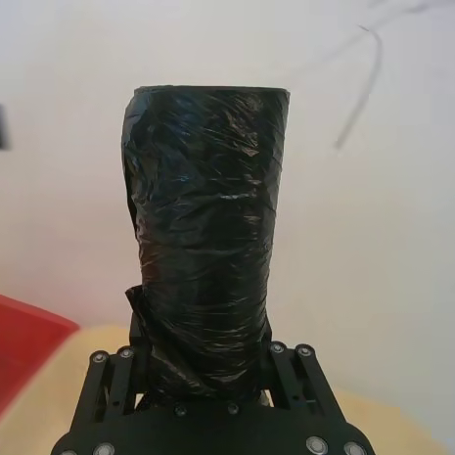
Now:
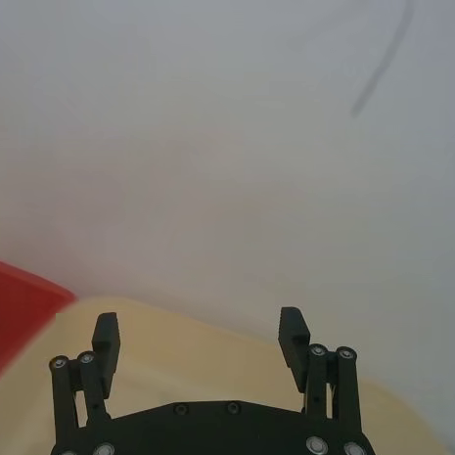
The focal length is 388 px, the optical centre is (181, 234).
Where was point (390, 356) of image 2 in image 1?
[382, 374]
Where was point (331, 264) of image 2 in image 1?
[322, 288]
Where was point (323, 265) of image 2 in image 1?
[314, 289]
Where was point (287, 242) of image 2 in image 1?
[280, 268]
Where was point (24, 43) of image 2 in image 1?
[30, 89]
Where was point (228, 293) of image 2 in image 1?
hidden
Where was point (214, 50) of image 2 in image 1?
hidden
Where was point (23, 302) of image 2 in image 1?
[27, 336]
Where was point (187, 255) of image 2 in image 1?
hidden
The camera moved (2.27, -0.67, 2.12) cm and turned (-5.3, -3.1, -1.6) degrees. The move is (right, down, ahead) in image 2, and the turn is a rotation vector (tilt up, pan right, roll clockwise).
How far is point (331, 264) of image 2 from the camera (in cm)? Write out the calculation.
Same point in image 1: (322, 288)
Lens distortion: small
Corrected for the turn = (322, 288) rotated by (5.3, 3.1, 1.6) degrees = (344, 257)
Disparity in x = 344 - 331 = 13 px
Pixels from centre = 344 - 181 = 163 px
Depth = (focal length * move right - pixels from centre * move ahead) / disparity = (388 * 2.27 - 163 * 2.12) / 13 = (880.76 - 345.56) / 13 = 535.2 / 13 = 41.2 cm
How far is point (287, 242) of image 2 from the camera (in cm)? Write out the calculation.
Same point in image 1: (280, 268)
Lens distortion: small
Corrected for the turn = (280, 268) rotated by (5.3, 3.1, 1.6) degrees = (302, 235)
Disparity in x = 302 - 287 = 15 px
Pixels from centre = 302 - 181 = 121 px
Depth = (focal length * move right - pixels from centre * move ahead) / disparity = (388 * 2.27 - 121 * 2.12) / 15 = (880.76 - 256.52) / 15 = 624.24 / 15 = 41.6 cm
